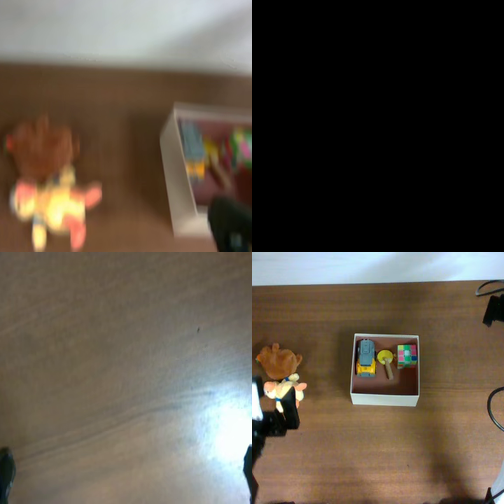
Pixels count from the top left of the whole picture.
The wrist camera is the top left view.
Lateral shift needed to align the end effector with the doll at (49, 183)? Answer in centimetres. 8.5 to the left
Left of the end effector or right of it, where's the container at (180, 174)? right
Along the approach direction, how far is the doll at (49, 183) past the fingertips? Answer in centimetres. 22.0
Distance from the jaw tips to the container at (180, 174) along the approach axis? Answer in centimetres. 21.9
